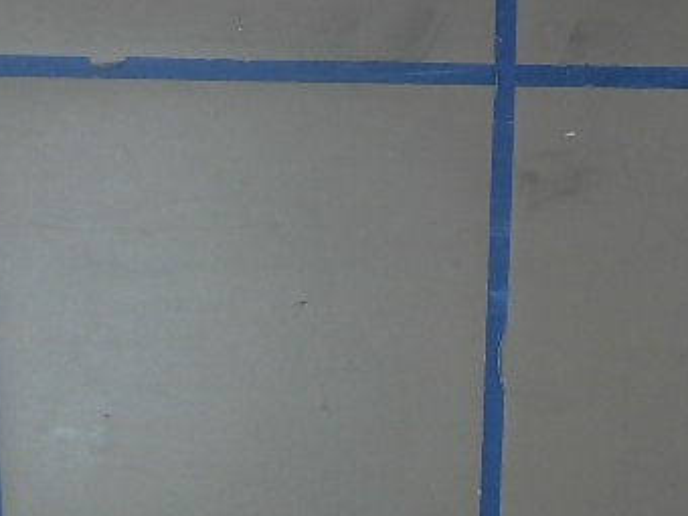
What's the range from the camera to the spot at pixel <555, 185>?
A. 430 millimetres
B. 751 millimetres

A

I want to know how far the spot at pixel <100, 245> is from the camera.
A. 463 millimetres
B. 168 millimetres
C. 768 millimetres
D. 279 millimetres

A

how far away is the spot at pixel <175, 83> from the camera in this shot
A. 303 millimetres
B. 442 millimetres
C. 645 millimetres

B

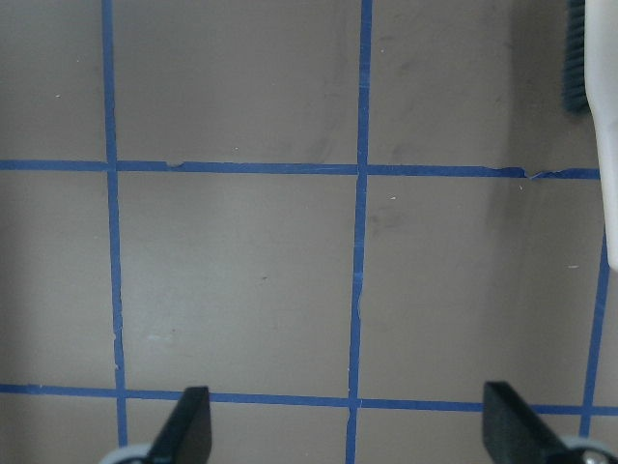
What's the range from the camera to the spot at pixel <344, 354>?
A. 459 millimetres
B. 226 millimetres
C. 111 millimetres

A

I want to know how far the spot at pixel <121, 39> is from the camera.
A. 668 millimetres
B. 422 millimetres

B

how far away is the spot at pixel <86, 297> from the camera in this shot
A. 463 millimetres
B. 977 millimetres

A

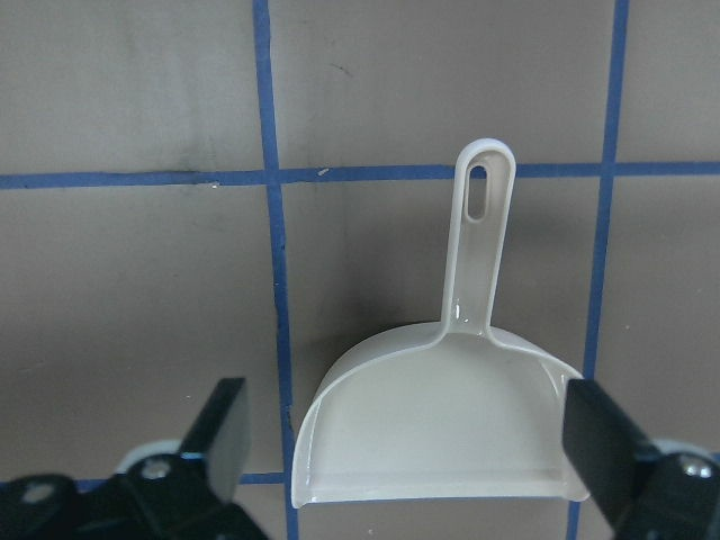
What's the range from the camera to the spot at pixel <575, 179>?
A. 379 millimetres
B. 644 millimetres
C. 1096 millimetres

A

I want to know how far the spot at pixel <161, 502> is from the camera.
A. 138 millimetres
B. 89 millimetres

B

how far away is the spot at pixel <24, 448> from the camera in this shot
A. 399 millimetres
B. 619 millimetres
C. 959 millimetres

A

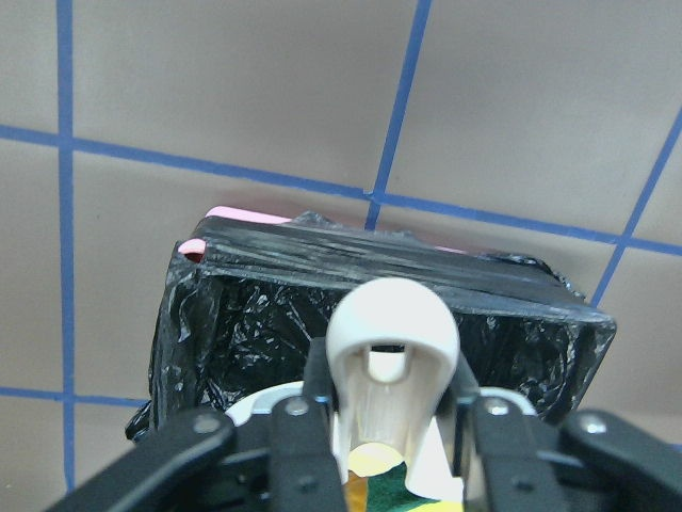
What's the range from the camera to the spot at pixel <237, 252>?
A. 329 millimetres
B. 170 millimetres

A

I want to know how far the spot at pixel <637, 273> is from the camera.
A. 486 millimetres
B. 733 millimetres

A

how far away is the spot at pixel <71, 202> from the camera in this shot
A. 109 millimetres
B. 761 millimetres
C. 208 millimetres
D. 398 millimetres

D

